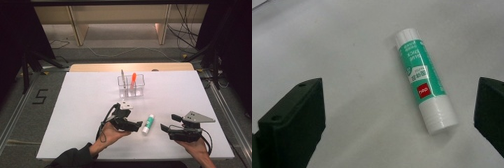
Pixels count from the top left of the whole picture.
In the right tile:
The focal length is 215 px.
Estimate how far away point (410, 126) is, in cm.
18.5
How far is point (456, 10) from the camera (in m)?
0.26
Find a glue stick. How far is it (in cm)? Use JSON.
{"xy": [425, 79], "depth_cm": 18.0}
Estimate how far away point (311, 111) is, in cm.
7.8
